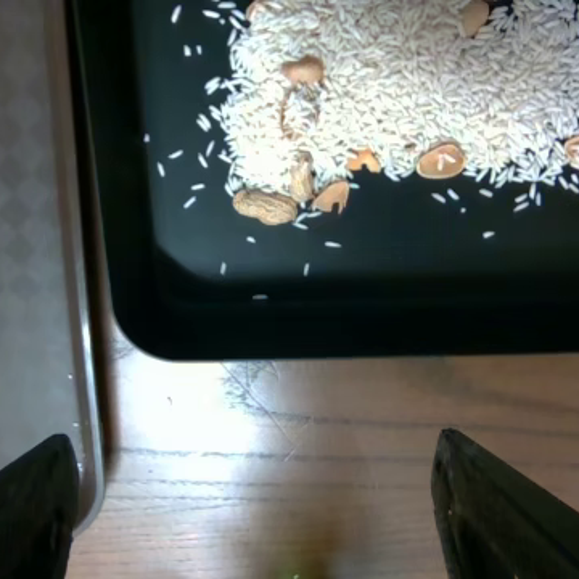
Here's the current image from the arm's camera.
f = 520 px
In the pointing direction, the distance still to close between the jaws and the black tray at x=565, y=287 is 14.2 cm.
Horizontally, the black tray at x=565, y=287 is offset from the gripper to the right.
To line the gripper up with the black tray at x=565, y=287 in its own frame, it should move 14.4 cm to the right and 2.6 cm down.
